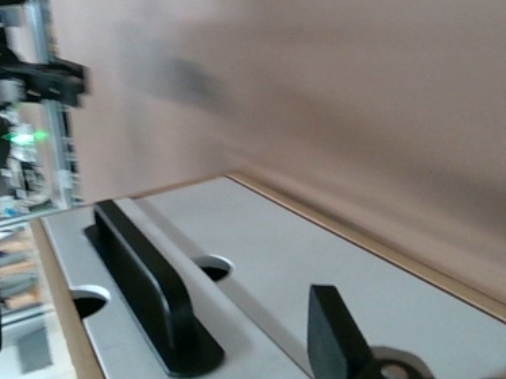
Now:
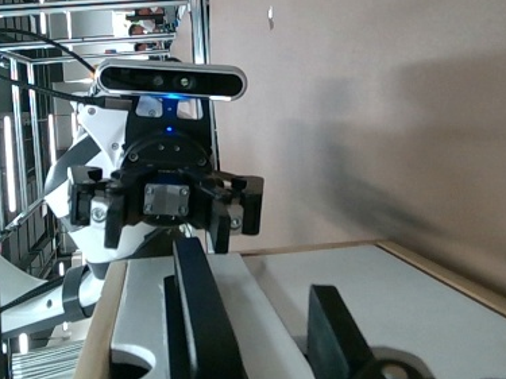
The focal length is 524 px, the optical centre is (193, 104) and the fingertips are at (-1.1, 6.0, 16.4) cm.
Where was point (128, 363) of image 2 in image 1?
[85, 297]
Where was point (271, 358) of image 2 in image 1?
[191, 283]
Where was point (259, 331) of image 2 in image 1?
[174, 262]
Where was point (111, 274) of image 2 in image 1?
[33, 229]
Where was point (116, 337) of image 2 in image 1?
[71, 281]
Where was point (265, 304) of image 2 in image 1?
[165, 238]
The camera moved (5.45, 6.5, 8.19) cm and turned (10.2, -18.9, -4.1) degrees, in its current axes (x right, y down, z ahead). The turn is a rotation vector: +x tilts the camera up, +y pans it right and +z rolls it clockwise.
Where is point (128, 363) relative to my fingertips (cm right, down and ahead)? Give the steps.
In image 1: (85, 297)
Lens distortion: small
Without the rotation = (85, 297) rotated by (-10.2, 18.9, 4.1) degrees = (240, 405)
Shift in x = 240 - 128 = 112 px
Pixels from centre = 240 - 193 = 47 px
Depth = (focal length · move right - pixels from centre · move ahead) / shift = (524 · 5.45 - 47 · 8.19) / 112 = (2855.8 - 384.93) / 112 = 2470.87 / 112 = 22.1 cm
Right of the camera = (x - centre x) · depth / focal length = (128 - 193) · 22.1 / 524 = -2.7 cm
Down from the camera = (y - centre y) · depth / focal length = (363 - 104) · 22.1 / 524 = 10.9 cm
From the fingertips = (right, down, depth) - fingertips = (-2.7, 10.9, 22.1) - (-1.1, 6.0, 16.4) = (-1.6, 4.9, 5.7) cm
Is that point where the fingertips would close? no
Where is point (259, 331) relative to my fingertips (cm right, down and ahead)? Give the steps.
In image 1: (174, 262)
Lens distortion: small
Without the rotation = (174, 262) rotated by (-10.2, 18.9, 4.1) degrees = (341, 385)
Shift in x = 341 - 259 = 82 px
Pixels from centre = 341 - 193 = 148 px
Depth = (focal length · move right - pixels from centre · move ahead) / shift = (524 · 5.45 - 148 · 8.19) / 82 = (2855.8 - 1212.12) / 82 = 1643.68 / 82 = 20.0 cm
Right of the camera = (x - centre x) · depth / focal length = (259 - 193) · 20.0 / 524 = 2.5 cm
Down from the camera = (y - centre y) · depth / focal length = (331 - 104) · 20.0 / 524 = 8.7 cm
From the fingertips = (right, down, depth) - fingertips = (2.5, 8.7, 20.0) - (-1.1, 6.0, 16.4) = (3.6, 2.7, 3.6) cm
Is that point where the fingertips would close? no
